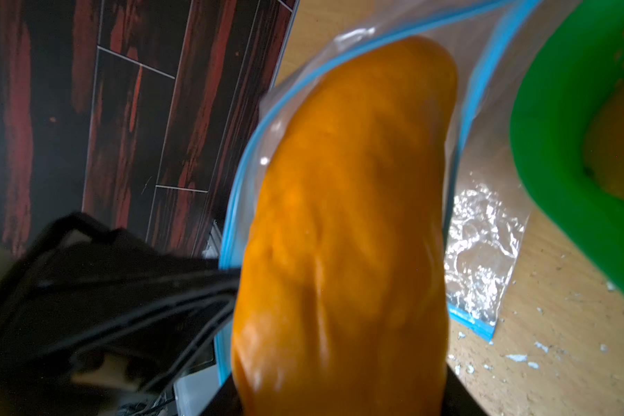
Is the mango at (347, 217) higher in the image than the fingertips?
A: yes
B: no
A: yes
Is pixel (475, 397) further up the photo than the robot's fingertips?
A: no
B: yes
A: no
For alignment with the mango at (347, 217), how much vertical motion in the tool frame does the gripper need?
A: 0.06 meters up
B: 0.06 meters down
A: 0.06 meters up
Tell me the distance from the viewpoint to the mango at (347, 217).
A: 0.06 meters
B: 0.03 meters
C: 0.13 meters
A: 0.06 meters
